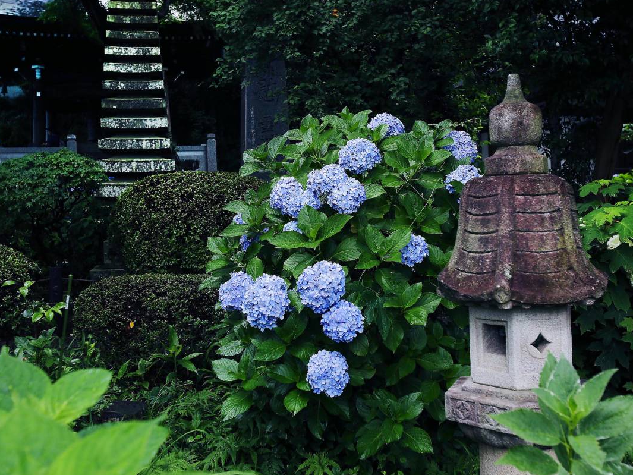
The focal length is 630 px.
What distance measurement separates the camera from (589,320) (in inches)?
130

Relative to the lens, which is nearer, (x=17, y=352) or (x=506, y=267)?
(x=506, y=267)

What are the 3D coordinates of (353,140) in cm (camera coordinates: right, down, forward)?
(17, -45, 292)

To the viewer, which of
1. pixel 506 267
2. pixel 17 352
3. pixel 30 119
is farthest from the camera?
pixel 30 119

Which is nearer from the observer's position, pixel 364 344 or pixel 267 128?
pixel 364 344

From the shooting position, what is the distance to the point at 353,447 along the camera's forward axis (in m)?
2.89

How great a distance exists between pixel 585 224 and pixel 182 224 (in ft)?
12.3

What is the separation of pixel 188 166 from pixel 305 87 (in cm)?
264

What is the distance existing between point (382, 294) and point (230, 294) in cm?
67

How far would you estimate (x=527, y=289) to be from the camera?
7.35ft

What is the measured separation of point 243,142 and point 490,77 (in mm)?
4032

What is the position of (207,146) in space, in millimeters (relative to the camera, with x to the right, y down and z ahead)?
(-1717, -1431, 9907)

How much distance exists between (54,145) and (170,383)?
13.5 metres

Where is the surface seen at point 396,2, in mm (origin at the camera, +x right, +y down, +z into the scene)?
(1100, -3249, 8607)

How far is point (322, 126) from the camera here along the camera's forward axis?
3.44 m

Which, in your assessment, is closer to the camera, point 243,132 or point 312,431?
point 312,431

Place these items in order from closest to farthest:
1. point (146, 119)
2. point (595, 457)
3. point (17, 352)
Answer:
point (595, 457)
point (17, 352)
point (146, 119)

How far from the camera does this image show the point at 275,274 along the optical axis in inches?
116

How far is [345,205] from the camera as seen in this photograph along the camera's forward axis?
109 inches

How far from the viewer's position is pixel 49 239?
792cm

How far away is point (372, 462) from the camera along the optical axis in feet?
10.1

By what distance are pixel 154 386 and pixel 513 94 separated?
294cm

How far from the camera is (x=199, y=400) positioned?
12.1 feet
